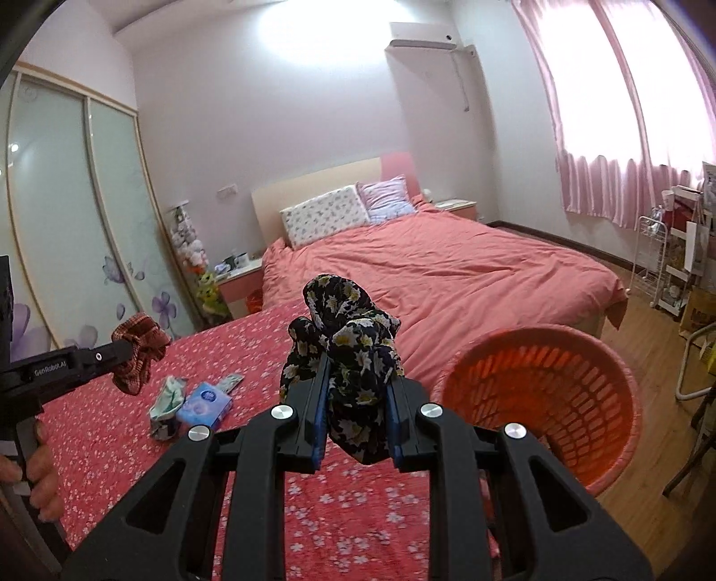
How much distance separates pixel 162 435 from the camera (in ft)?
0.885

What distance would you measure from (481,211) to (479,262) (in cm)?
205.8

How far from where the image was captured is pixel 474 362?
35.6cm

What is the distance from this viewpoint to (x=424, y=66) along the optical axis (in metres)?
2.085

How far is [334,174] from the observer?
87.24 inches

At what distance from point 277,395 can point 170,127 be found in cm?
258.3

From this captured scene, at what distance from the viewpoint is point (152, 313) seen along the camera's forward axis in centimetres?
152.5

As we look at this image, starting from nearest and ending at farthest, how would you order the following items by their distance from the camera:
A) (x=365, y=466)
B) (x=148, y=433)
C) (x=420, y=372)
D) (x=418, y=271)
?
(x=365, y=466), (x=148, y=433), (x=420, y=372), (x=418, y=271)

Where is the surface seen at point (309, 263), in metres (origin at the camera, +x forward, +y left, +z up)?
(1.693, 0.307, 0.167)

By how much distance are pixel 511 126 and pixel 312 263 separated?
8.073ft

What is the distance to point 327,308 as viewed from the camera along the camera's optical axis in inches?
4.70

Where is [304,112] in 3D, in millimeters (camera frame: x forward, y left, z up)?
(2010, 474, 1554)

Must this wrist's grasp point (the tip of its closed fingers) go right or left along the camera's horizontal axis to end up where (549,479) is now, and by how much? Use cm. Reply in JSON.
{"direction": "right", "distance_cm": 4.8}

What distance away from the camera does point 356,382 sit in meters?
0.094

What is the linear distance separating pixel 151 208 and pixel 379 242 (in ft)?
6.388

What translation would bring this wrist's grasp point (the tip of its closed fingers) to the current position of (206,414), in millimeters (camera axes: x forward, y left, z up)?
(166, 201, -125)

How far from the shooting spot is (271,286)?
154.8 centimetres

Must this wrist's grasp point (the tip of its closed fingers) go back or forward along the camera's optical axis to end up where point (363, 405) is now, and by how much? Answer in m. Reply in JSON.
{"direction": "back", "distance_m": 0.037}

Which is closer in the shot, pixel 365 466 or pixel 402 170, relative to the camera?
pixel 365 466

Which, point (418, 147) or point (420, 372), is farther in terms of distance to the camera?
point (418, 147)

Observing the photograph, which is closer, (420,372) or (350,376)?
(350,376)

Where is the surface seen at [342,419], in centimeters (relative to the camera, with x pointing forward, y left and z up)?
(9.5, 0.6, -4.8)

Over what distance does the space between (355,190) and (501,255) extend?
1.430m

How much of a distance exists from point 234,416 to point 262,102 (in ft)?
8.096

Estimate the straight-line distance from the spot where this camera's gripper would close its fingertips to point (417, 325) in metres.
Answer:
0.734

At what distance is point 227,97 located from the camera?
68.95 inches

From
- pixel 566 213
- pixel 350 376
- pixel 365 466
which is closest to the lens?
pixel 350 376
